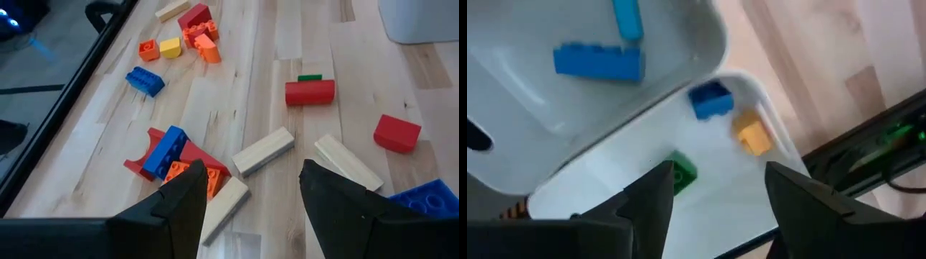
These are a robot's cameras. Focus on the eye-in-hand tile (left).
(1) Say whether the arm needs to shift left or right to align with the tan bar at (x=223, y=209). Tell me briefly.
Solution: I'd say left.
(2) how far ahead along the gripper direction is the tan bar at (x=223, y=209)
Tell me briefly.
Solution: Around 108 millimeters forward.
